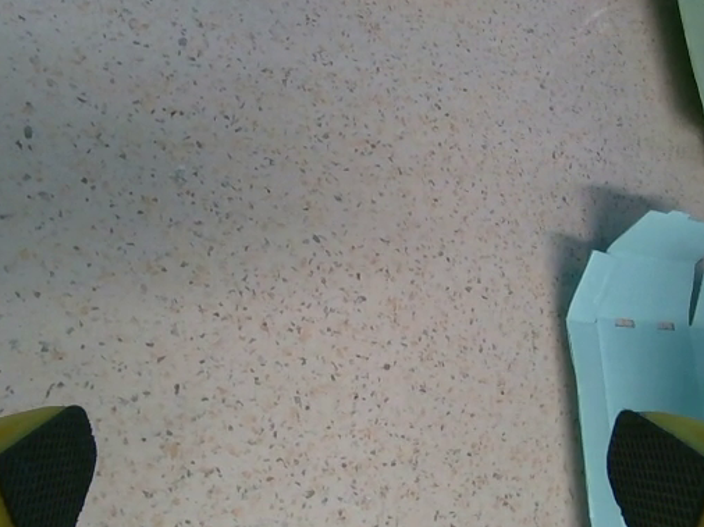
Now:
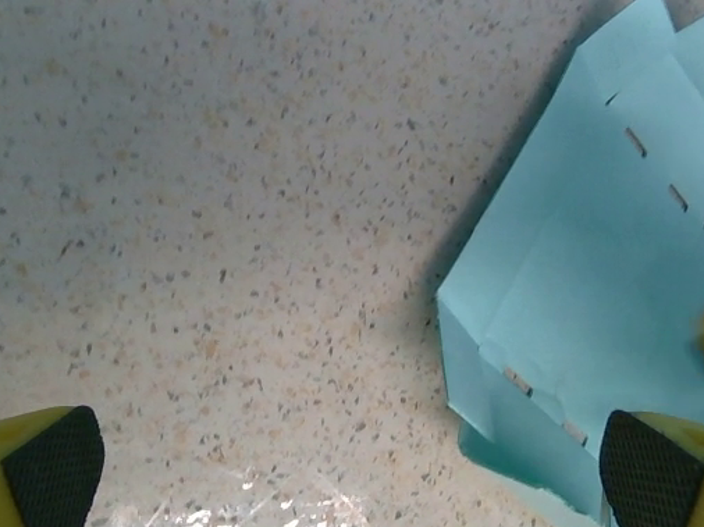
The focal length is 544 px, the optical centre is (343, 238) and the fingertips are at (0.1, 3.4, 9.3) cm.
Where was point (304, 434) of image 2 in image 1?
[261, 508]
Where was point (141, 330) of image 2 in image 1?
[116, 444]
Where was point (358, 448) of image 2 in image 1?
[310, 512]
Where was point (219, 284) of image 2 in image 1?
[175, 396]
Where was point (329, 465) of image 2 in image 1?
out of view
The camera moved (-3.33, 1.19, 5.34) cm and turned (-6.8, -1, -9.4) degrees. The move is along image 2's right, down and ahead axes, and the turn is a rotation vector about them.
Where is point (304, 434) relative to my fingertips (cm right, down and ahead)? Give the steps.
Match in image 1: (261, 508)
Lens distortion: small
Without the rotation = (261, 508) rotated by (6.8, 1, 9.4) degrees = (239, 416)
Disparity in x = 239 - 304 = -65 px
Pixels from centre = 239 - 343 = -104 px
Depth = (focal length * move right - pixels from centre * move ahead) / disparity = (544 * (-3.33) - (-104) * 5.34) / (-65) = (-1811.52 - (-555.36)) / (-65) = -1256.16 / (-65) = 19.3 cm
Right of the camera = (x - centre x) * depth / focal length = (304 - 343) * 19.3 / 544 = -1.4 cm
Down from the camera = (y - centre y) * depth / focal length = (434 - 238) * 19.3 / 544 = 7.0 cm
From the fingertips = (right, down, depth) - fingertips = (-1.4, 7.0, 19.3) - (0.1, 3.4, 9.3) = (-1.5, 3.6, 10.0) cm
Would closing now pinch that exact spot? no
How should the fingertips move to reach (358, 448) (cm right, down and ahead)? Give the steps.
Match in image 1: (310, 512)
Lens distortion: small
Without the rotation = (310, 512) rotated by (6.8, 1, 9.4) degrees = (284, 428)
Disparity in x = 284 - 358 = -74 px
Pixels from centre = 284 - 343 = -59 px
Depth = (focal length * move right - pixels from centre * move ahead) / disparity = (544 * (-3.33) - (-59) * 5.34) / (-74) = (-1811.52 - (-315.06)) / (-74) = -1496.46 / (-74) = 20.2 cm
Right of the camera = (x - centre x) * depth / focal length = (358 - 343) * 20.2 / 544 = 0.6 cm
Down from the camera = (y - centre y) * depth / focal length = (448 - 238) * 20.2 / 544 = 7.8 cm
From the fingertips = (right, down, depth) - fingertips = (0.6, 7.8, 20.2) - (0.1, 3.4, 9.3) = (0.5, 4.4, 10.9) cm
Would closing now pinch that exact spot? no
